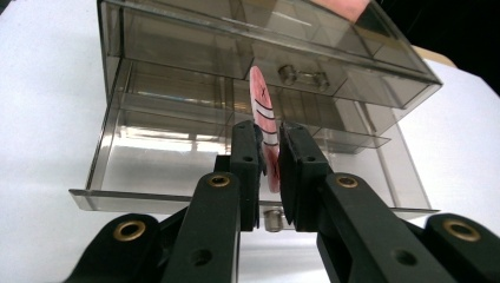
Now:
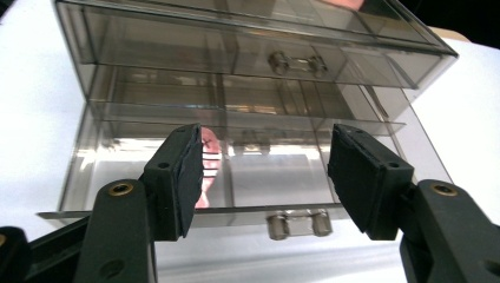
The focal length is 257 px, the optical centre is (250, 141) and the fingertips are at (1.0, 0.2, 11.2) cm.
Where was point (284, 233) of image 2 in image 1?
[278, 226]
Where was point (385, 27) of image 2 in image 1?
[381, 49]
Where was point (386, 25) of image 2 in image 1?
[382, 47]
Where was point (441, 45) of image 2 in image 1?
[429, 73]
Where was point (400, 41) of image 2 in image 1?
[395, 67]
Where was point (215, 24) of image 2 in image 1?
[236, 35]
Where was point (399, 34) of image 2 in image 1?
[394, 59]
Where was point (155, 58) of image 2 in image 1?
[174, 57]
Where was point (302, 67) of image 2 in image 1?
[307, 81]
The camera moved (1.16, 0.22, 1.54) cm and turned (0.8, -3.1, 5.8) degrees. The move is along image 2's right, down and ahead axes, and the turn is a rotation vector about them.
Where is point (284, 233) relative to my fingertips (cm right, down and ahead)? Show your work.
Same point in image 1: (278, 226)
Lens distortion: small
With the camera's turn undone = (278, 226) rotated by (-0.8, 3.1, -5.8) degrees = (301, 227)
Shift in x = 301 - 284 = 17 px
Pixels from centre = 301 - 250 = 51 px
Depth = (focal length · move right - pixels from centre · move ahead) / shift = (257 · 1.16 - 51 · 1.54) / 17 = (298.12 - 78.54) / 17 = 219.58 / 17 = 12.9 cm
Right of the camera = (x - centre x) · depth / focal length = (284 - 250) · 12.9 / 257 = 1.7 cm
Down from the camera = (y - centre y) · depth / focal length = (233 - 141) · 12.9 / 257 = 4.6 cm
Offset = (right, down, depth) - fingertips = (1.7, 4.6, 12.9) - (1.0, 0.2, 11.2) = (0.7, 4.4, 1.7) cm
Between the fingers? no
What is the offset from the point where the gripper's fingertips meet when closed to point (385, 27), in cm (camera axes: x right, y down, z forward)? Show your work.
Same point in image 1: (381, 49)
Lens distortion: small
With the camera's turn undone = (381, 49) rotated by (-0.8, 3.1, -5.8) degrees = (388, 37)
Shift in y = 37 - 27 = 10 px
Pixels from centre = 37 - 141 = -104 px
Depth = (focal length · move down - pixels from centre · move ahead) / shift = (257 · 0.22 - (-104) · 1.54) / 10 = (56.54 - (-160.16)) / 10 = 216.7 / 10 = 21.7 cm
Right of the camera ≈ 11.6 cm
Down from the camera ≈ -9.7 cm
Offset = (right, down, depth) - fingertips = (11.6, -9.7, 21.7) - (1.0, 0.2, 11.2) = (10.6, -9.9, 10.5) cm
Between the fingers? no
